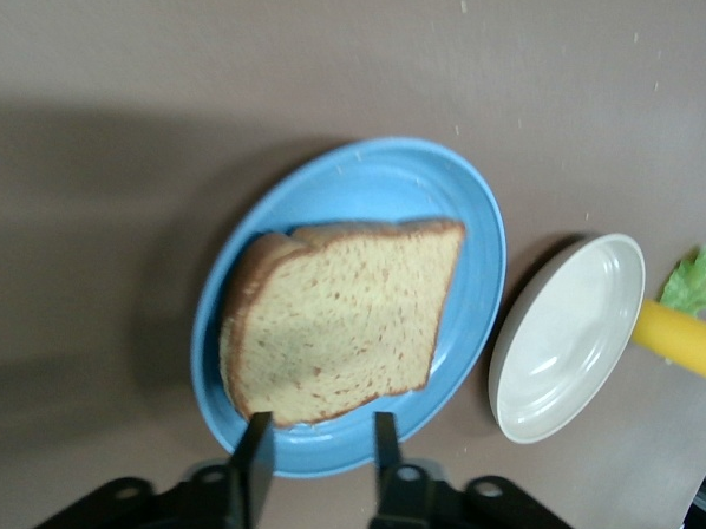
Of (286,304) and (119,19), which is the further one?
(286,304)

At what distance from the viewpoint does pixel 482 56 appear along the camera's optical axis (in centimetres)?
25.7

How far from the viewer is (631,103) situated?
0.355 meters

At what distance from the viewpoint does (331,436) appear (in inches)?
11.21

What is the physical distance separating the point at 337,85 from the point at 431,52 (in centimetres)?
5.9

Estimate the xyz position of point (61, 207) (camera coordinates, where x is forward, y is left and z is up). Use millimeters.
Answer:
(172, 111, 22)

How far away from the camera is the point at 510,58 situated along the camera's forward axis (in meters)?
0.270

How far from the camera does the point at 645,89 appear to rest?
35.8cm

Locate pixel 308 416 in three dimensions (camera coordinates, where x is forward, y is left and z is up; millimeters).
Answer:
(247, 24, -82)

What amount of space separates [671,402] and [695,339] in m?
0.359

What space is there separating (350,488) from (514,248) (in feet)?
0.706

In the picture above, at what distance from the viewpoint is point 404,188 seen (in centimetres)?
25.0

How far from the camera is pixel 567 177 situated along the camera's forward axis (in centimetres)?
34.4

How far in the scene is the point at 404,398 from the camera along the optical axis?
308mm

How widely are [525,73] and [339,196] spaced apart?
0.492 feet

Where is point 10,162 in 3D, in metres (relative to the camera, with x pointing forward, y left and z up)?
(0.159, 0.121, 0.036)

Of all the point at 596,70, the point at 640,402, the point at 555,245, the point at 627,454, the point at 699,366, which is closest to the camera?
the point at 596,70

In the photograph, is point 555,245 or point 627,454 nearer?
point 555,245

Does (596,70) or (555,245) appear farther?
(555,245)

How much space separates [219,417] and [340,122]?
6.26 inches

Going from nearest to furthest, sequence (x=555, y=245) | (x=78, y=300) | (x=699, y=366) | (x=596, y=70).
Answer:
(x=78, y=300) → (x=596, y=70) → (x=555, y=245) → (x=699, y=366)

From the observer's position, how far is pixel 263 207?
7.89 inches

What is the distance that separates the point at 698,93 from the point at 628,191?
110 mm
